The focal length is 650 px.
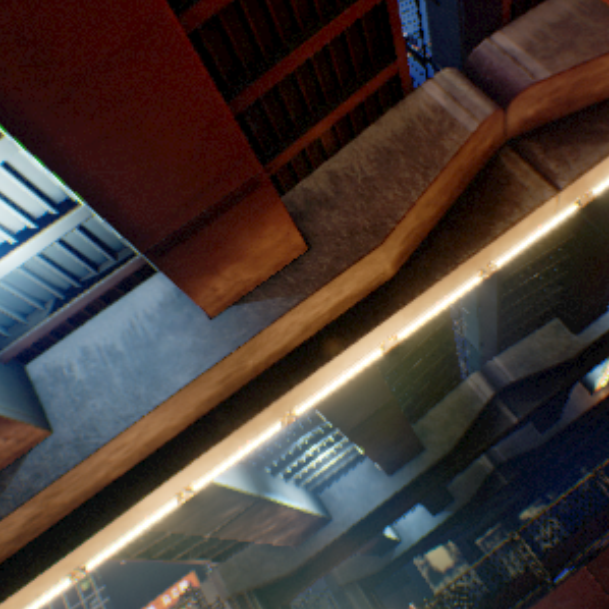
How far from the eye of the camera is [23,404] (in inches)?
442

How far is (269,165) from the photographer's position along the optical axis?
11.3 m

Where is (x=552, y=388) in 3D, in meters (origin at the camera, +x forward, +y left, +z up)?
(32.09, -12.30, -4.01)

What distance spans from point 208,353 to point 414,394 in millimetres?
18864

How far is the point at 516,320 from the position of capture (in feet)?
99.2

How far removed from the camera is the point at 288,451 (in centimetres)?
2503

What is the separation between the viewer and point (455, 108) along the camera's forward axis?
11.8 meters

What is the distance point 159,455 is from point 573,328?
79.0ft

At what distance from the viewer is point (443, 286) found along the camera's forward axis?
12.5m

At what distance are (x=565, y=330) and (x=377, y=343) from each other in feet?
71.3

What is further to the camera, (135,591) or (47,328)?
(135,591)

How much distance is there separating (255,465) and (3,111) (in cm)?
1918

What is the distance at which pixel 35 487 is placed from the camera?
1122 centimetres

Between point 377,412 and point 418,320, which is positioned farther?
point 377,412

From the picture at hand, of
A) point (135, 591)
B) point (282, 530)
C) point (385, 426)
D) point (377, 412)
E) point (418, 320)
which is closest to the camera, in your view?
point (418, 320)

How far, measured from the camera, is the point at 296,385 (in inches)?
480

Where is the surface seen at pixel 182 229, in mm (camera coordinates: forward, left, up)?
(9325, 1731, 1108)

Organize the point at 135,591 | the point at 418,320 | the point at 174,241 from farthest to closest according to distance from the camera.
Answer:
the point at 135,591
the point at 418,320
the point at 174,241

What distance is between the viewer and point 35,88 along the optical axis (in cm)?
644

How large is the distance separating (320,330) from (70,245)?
4700 mm

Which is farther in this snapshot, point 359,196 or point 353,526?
point 353,526

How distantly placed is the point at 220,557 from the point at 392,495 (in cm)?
860

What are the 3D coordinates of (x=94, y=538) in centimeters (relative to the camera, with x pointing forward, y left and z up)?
(1237, 379, -420)
